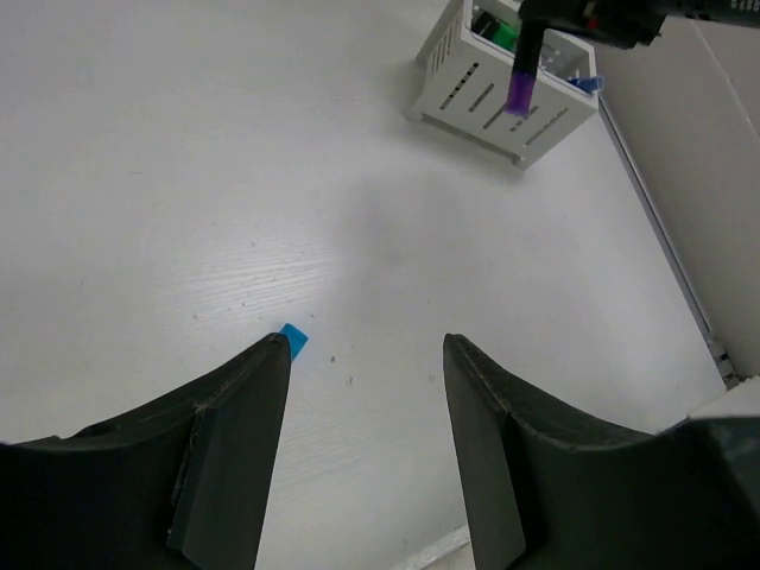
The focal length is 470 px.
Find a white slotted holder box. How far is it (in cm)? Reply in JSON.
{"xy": [468, 70], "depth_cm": 51.0}
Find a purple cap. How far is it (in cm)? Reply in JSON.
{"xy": [520, 83], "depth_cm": 40.8}
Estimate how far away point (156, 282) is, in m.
0.41
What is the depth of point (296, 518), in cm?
39.2
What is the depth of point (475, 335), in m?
0.52
